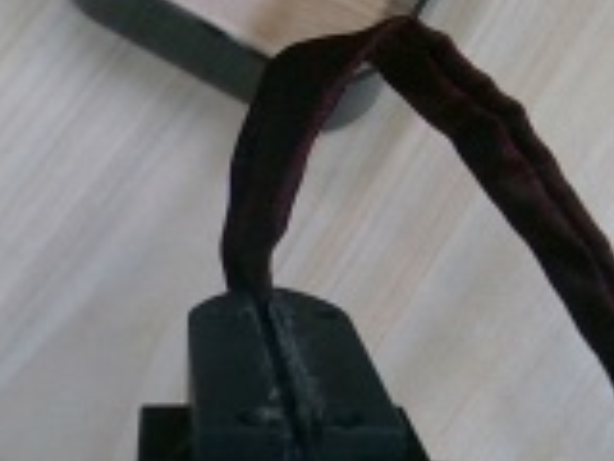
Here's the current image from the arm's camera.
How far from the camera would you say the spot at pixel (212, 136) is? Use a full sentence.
The spot at pixel (212, 136) lies at roughly 23 cm from the camera.

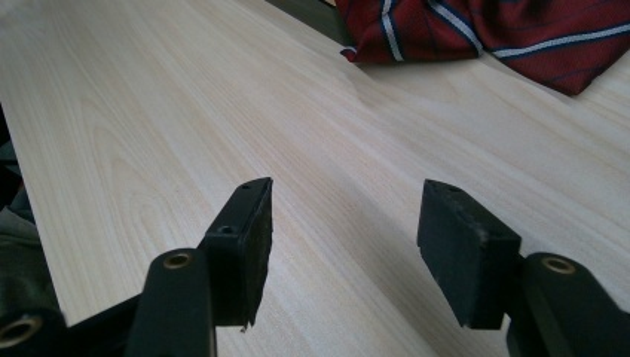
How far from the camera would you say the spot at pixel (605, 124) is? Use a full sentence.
The spot at pixel (605, 124) lies at roughly 14 cm from the camera.

